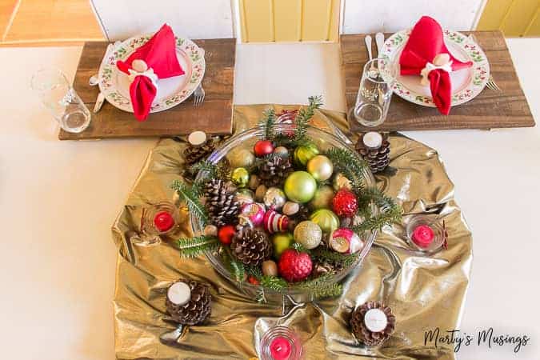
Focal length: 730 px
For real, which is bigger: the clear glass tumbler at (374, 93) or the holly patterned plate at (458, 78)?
the holly patterned plate
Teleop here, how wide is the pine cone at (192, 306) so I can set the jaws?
roughly 0.3 ft
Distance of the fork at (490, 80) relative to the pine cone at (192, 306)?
roughly 2.8 ft
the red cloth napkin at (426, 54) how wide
roughly 0.5 ft
